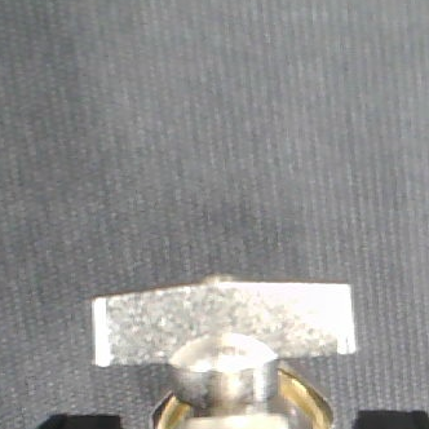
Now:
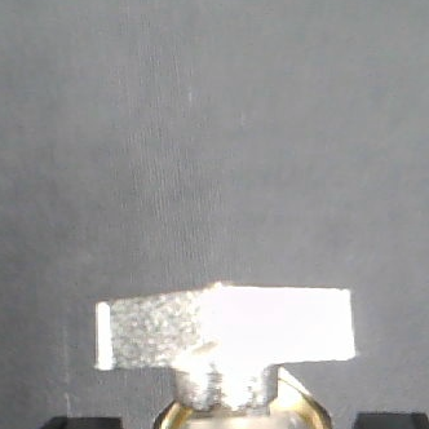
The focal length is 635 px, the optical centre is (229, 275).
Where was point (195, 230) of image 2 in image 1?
[195, 136]
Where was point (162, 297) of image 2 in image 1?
moved
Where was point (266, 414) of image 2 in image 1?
moved
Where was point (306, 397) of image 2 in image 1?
moved
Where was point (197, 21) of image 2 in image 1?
out of view
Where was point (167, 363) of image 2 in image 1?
moved
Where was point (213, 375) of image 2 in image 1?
moved
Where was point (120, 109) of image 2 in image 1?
out of view
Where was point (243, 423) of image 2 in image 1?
moved
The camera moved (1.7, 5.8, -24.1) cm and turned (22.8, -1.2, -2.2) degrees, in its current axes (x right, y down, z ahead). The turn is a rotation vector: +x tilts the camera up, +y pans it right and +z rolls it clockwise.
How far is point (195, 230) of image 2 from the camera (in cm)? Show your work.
Match in image 1: (195, 136)
Lens distortion: small
With the camera's turn undone = (195, 136) rotated by (-22.8, 1.2, 2.2) degrees = (209, 391)
Disparity in y = 391 - 230 = 161 px
Pixels from centre = 391 - 275 = 116 px
Depth = (focal length × move down - pixels from centre × move ahead) / disparity = (635 × 5.8 - 116 × (-24.1)) / 161 = (3683 - (-2795.6)) / 161 = 6478.6 / 161 = 40.2 cm
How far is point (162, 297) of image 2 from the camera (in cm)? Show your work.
Match in image 1: it moved, so can't triangulate
Depth ≈ 11.2 cm
